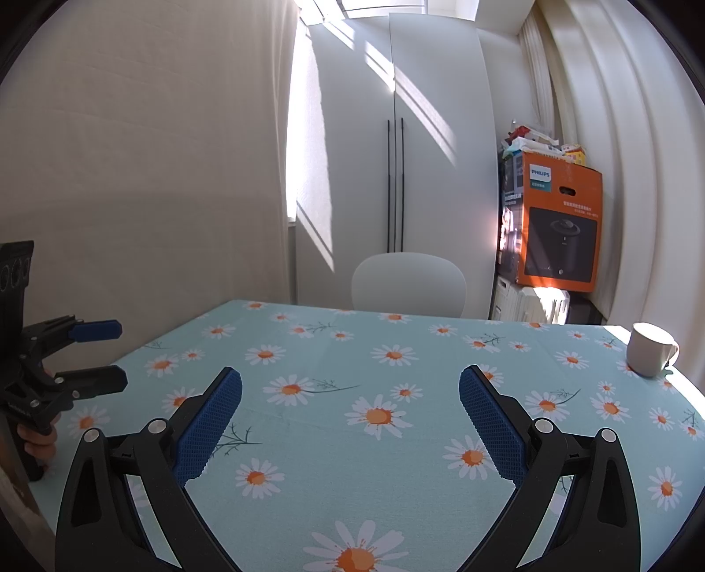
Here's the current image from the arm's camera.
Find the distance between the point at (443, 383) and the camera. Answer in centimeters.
It's roughly 30.4 centimeters from the lens.
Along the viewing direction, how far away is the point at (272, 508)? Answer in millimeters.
I'd estimate 143 millimeters.
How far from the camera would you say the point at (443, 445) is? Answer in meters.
Approximately 0.205 meters.
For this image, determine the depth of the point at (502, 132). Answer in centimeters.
It's 104.7 centimeters away.
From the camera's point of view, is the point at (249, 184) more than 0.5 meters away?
Yes.
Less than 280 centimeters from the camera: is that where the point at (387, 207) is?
Yes.
